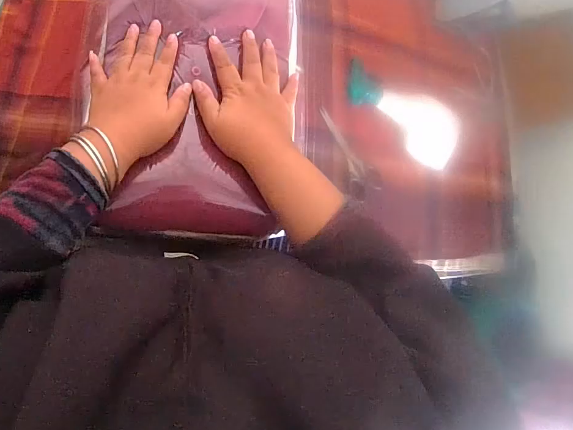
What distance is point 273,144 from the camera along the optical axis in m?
0.382

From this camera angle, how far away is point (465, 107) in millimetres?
670

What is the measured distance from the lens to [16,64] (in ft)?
1.231

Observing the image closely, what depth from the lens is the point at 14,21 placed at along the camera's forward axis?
1.211 ft

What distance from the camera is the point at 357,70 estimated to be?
58.2 centimetres

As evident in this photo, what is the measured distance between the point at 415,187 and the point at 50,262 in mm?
551

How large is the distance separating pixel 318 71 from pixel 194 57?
0.225 metres

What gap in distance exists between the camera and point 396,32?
2.030ft

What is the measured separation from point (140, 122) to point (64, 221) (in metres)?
0.121

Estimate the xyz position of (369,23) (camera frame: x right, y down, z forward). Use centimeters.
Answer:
(16.6, -33.1, 60.3)

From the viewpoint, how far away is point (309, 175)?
382 mm

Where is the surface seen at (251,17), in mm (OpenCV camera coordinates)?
(-32, -235, 407)

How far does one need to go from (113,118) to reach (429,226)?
53.8 cm

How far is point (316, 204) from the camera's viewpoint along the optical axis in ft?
1.227

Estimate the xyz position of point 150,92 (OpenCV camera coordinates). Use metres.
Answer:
(-0.133, -0.125, 0.347)

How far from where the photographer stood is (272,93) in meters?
0.406
